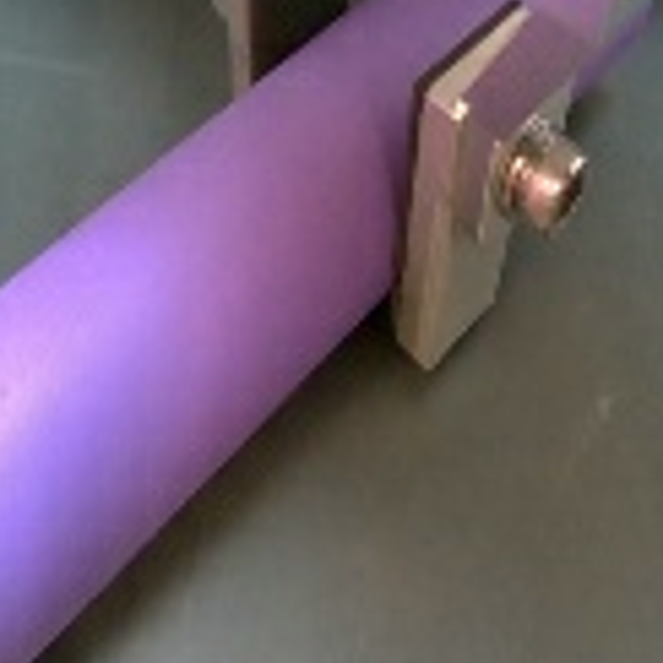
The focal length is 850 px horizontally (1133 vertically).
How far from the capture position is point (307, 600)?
122mm

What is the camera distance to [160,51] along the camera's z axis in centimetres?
18.0

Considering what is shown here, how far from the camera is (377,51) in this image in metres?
0.133

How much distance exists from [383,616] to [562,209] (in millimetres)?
49

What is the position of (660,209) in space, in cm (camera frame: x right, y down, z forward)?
(6.3, -1.7, 16.6)

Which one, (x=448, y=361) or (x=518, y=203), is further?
(x=448, y=361)

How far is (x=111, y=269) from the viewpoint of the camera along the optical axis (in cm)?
10.9

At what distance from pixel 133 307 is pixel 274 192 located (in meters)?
0.024

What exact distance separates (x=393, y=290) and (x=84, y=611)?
2.38 inches

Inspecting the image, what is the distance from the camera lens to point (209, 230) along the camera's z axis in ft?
0.375

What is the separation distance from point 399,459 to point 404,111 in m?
0.040

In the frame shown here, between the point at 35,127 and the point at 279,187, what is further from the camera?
the point at 35,127

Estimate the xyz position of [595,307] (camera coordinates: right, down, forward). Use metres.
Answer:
(0.047, -0.003, 0.153)

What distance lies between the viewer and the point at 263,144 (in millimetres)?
122

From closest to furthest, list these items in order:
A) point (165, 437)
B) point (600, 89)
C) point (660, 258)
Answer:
point (165, 437) < point (660, 258) < point (600, 89)

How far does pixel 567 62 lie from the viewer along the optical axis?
0.383 ft

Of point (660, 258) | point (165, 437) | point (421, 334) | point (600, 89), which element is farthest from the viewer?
point (600, 89)

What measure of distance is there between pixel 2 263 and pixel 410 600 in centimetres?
8.4

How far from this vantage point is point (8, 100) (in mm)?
171

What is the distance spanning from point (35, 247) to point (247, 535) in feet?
0.194

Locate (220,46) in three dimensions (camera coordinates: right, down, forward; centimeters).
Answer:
(-2.4, -4.5, 18.3)

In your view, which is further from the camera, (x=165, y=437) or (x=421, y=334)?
(x=421, y=334)

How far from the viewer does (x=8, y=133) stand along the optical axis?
166 millimetres
